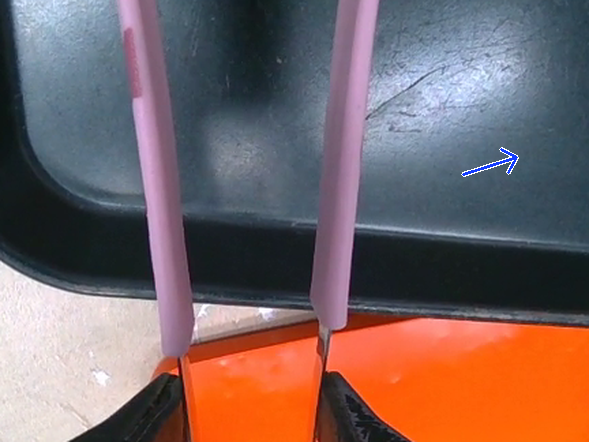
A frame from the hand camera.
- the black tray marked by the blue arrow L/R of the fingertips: right
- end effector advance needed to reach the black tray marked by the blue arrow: 2.6 inches
